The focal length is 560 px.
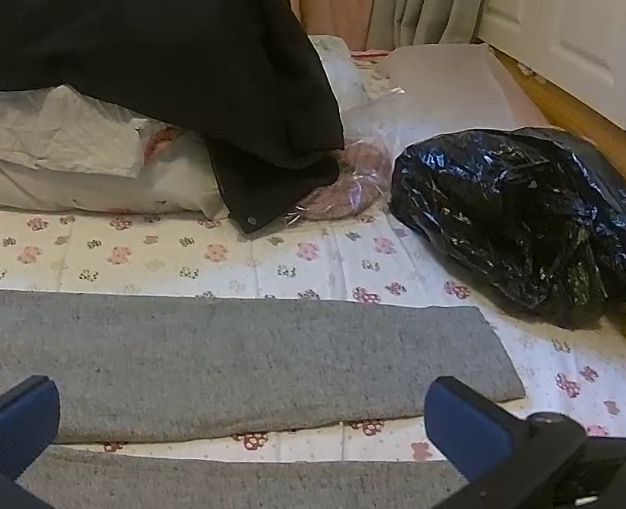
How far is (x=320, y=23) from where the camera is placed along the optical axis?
1.303m

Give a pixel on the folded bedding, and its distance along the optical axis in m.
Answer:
(44, 151), 0.609 m

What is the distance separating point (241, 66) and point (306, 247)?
23.7 cm

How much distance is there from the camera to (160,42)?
60.1cm

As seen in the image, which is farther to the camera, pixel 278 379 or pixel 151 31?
pixel 151 31

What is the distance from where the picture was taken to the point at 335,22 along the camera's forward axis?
1.323 metres

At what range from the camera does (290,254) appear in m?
0.654

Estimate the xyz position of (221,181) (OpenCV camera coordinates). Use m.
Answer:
(-0.110, -0.088, 0.669)

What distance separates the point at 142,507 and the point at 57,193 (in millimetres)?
449

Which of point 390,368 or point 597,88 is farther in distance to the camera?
point 597,88

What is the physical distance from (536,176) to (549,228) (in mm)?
60

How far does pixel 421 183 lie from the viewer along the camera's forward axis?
694 millimetres

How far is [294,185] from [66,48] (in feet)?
1.065

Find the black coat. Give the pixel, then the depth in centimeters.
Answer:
(104, 7), 58.4 centimeters

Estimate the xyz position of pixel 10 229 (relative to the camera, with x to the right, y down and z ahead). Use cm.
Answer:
(-37.9, -3.2, 63.3)

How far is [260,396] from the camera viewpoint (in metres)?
0.468

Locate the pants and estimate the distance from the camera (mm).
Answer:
(119, 356), 486 mm

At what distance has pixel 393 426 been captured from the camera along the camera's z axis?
0.462 meters

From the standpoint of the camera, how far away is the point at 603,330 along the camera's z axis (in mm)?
593
